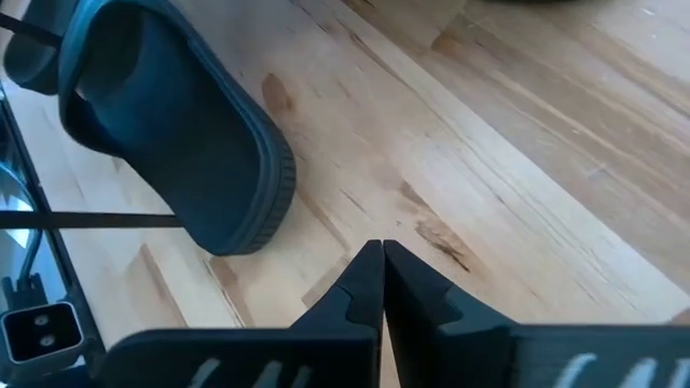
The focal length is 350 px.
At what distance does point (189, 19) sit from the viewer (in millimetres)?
255

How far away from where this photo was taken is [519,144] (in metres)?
0.15

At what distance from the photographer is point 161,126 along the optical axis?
21.6 cm

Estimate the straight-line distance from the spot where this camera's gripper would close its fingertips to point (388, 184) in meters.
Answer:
0.07

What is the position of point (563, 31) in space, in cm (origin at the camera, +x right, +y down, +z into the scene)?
(8.7, -6.7, 14.2)

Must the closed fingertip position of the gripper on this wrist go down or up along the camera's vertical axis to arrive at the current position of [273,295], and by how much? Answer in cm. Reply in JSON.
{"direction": "down", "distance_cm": 4.0}

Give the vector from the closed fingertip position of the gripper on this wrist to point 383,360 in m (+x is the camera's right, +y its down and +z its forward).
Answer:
(0.003, 0.055, 0.045)

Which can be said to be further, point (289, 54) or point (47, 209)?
point (47, 209)

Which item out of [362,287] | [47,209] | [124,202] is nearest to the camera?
[362,287]

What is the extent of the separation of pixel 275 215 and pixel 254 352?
14.8 centimetres

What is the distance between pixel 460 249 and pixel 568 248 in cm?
4.2

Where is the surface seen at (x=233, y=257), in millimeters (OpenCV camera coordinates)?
(-75, 39, 220)

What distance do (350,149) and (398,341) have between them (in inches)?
4.68

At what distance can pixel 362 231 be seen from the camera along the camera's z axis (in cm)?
17.9

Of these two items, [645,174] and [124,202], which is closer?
[645,174]

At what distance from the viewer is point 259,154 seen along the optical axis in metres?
0.17

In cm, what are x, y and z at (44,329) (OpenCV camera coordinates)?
(-23.2, 10.2, 26.1)

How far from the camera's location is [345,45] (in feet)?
0.63

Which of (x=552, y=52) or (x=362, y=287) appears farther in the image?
(x=552, y=52)

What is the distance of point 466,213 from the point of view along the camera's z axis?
15.6 centimetres

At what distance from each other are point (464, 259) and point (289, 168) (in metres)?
0.10

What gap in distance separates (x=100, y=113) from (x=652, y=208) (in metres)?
0.32

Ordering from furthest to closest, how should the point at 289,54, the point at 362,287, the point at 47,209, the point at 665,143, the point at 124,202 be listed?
the point at 47,209, the point at 124,202, the point at 289,54, the point at 665,143, the point at 362,287

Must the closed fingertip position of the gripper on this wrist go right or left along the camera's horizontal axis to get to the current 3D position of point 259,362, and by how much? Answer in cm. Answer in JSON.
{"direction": "left", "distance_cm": 2.0}

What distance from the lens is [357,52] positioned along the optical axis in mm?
187

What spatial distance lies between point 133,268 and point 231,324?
10.9cm

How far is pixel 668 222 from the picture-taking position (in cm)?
12.3
